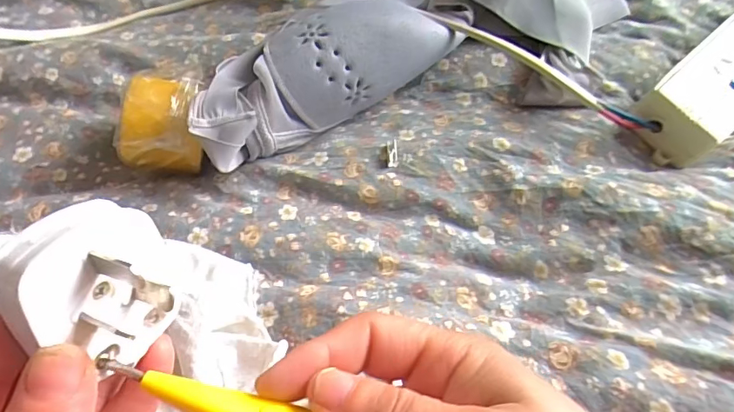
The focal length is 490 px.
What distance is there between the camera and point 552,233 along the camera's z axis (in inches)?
11.08

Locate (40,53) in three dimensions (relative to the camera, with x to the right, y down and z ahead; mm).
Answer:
(-248, -116, 369)

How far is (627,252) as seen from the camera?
27.0cm

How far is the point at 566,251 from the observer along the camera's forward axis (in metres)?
0.272

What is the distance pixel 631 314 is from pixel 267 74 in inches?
9.66

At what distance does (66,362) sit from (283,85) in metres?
0.209

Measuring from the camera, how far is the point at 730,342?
0.234 metres

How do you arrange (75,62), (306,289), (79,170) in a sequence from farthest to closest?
(75,62)
(79,170)
(306,289)

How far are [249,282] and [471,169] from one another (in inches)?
5.97

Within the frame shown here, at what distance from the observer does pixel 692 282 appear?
0.833ft

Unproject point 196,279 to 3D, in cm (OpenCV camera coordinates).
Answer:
(-9.1, 3.9, 25.8)

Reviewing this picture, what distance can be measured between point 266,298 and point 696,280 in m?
0.226

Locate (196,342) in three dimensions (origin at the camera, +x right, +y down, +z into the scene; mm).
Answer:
(-82, 65, 232)

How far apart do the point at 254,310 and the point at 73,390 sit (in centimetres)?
11.8

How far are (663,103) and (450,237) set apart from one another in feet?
0.526

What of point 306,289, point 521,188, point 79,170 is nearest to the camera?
point 306,289

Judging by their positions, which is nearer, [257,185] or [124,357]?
[124,357]

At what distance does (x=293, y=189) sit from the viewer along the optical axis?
30.7 cm

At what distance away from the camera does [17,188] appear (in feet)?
1.043

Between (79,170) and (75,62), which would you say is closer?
(79,170)

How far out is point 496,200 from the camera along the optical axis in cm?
29.7

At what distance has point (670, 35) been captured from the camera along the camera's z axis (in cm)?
38.1

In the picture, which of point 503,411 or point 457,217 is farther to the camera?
point 457,217
